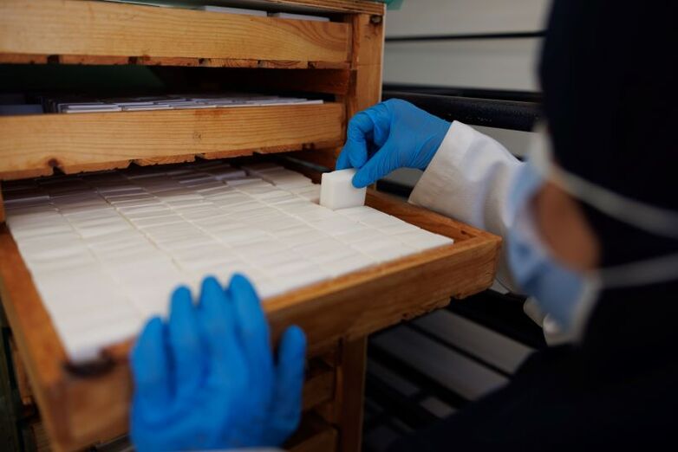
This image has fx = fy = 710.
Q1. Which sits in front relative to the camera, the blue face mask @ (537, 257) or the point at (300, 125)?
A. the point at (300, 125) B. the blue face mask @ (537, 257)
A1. B. the blue face mask @ (537, 257)

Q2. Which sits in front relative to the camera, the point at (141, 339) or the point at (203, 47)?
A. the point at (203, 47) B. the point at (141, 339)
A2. B. the point at (141, 339)

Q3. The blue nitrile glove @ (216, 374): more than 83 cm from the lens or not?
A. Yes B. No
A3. B. No

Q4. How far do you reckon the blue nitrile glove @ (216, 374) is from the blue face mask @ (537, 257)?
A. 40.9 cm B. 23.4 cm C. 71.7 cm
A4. B. 23.4 cm

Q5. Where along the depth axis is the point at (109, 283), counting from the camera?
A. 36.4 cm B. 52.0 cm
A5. B. 52.0 cm

